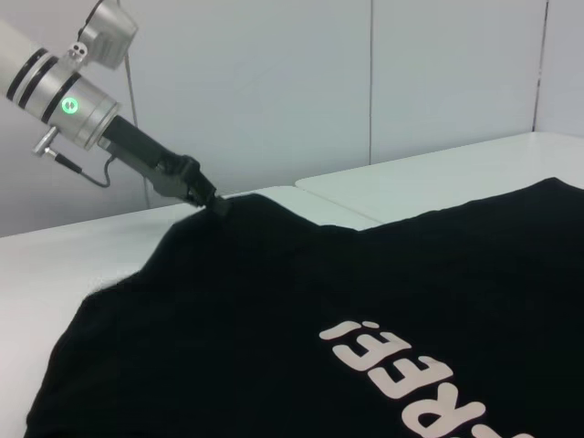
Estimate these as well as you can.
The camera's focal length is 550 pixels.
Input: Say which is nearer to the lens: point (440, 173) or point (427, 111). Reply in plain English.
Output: Point (440, 173), by the look of it.
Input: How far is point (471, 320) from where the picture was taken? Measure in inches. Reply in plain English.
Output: Estimated at 17.6 inches.
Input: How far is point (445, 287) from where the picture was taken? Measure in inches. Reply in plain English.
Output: Its depth is about 19.8 inches.
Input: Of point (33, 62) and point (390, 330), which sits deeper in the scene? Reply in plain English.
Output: Point (33, 62) is the farther one.
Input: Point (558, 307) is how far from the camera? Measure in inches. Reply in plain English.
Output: That's 18.2 inches.
